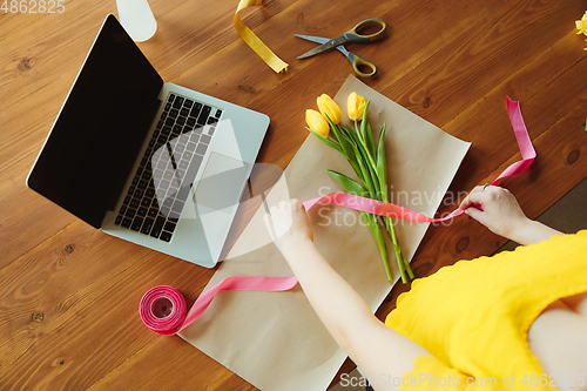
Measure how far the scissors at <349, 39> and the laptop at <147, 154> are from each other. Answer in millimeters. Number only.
429
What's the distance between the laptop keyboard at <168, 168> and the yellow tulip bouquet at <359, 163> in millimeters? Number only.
339
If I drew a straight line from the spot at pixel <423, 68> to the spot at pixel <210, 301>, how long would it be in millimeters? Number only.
584
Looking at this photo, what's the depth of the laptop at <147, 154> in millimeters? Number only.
736
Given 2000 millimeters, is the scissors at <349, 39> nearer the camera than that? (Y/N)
Y.
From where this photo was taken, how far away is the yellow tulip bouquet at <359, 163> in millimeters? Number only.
754
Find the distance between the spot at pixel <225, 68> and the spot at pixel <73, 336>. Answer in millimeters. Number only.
551
